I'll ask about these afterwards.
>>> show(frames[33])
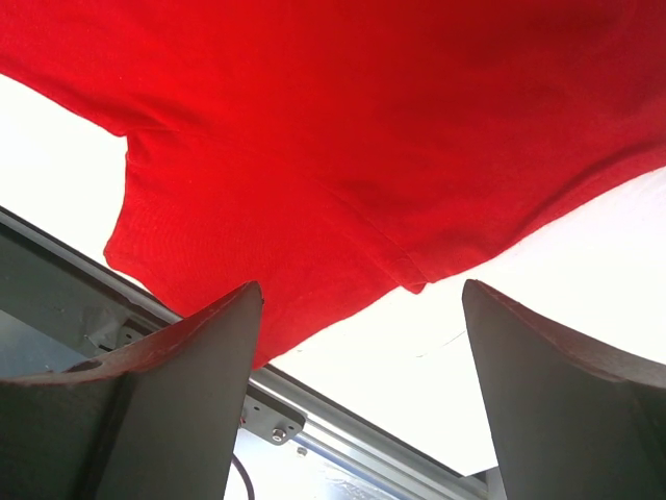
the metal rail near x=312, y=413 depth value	40.4 cm
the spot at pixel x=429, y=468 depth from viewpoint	42.6 cm
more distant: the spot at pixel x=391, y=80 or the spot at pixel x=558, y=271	the spot at pixel x=558, y=271
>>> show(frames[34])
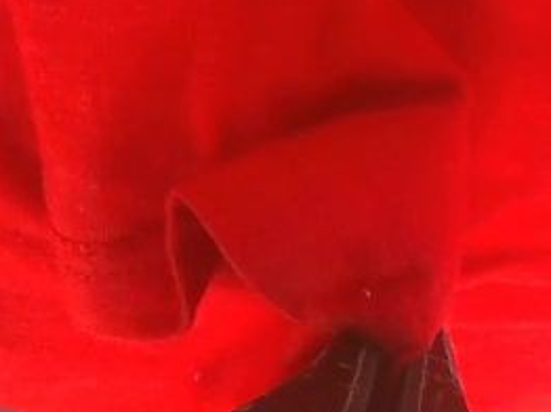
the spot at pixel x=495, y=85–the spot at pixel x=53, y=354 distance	11.6 cm
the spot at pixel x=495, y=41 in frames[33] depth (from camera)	16.5 cm
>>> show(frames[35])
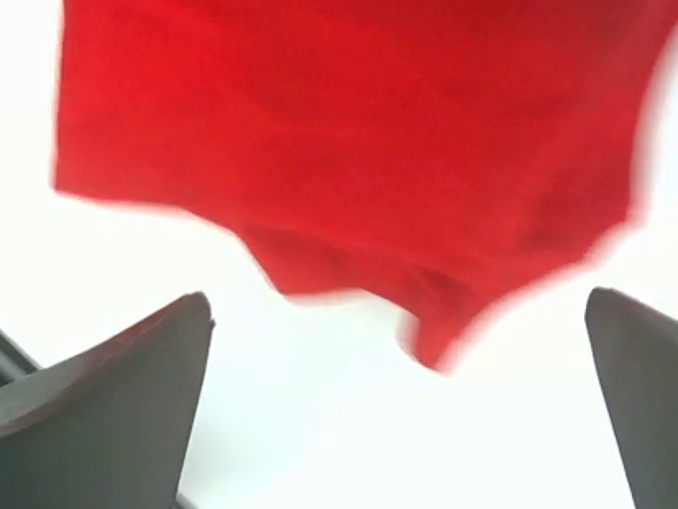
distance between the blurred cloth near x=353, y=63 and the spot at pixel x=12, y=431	18.9 cm
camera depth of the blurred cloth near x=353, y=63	23.4 cm
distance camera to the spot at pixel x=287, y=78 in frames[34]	14.4 cm
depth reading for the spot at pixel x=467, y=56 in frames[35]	22.7 cm
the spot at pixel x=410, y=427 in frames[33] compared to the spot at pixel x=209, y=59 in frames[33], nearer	the spot at pixel x=209, y=59 in frames[33]
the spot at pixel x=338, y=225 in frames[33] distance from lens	24.3 cm
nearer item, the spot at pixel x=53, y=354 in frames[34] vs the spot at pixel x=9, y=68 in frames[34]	the spot at pixel x=9, y=68 in frames[34]
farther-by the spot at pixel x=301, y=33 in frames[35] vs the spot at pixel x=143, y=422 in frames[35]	11.6 cm
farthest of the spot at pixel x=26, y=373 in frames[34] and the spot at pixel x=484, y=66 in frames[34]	the spot at pixel x=26, y=373 in frames[34]
